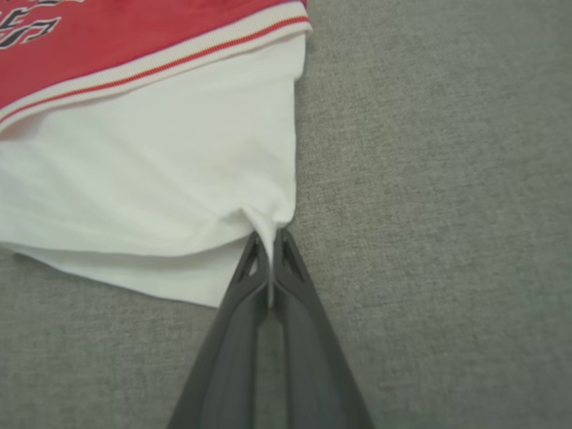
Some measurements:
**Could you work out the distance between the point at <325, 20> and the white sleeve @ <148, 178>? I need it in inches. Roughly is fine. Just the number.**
4

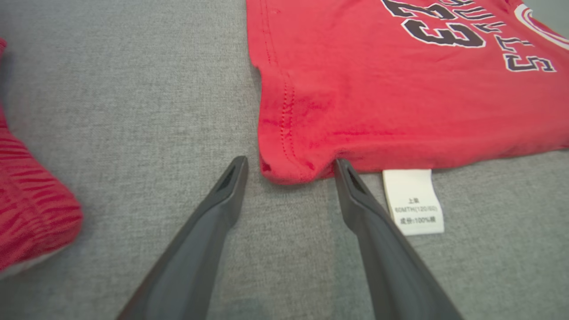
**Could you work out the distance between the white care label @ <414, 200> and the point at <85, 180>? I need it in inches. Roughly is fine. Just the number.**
6

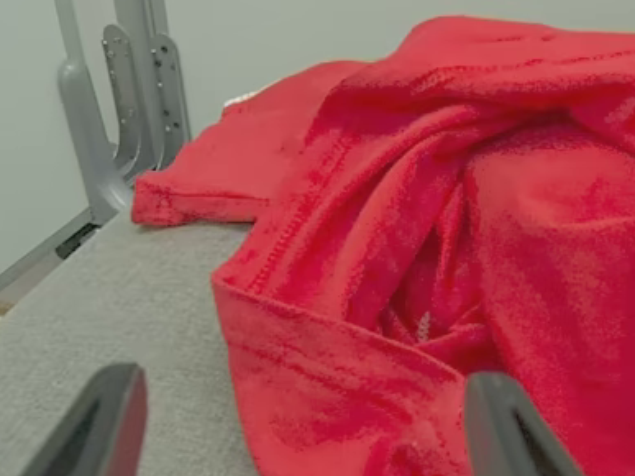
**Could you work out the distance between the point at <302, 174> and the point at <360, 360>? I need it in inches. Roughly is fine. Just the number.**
4

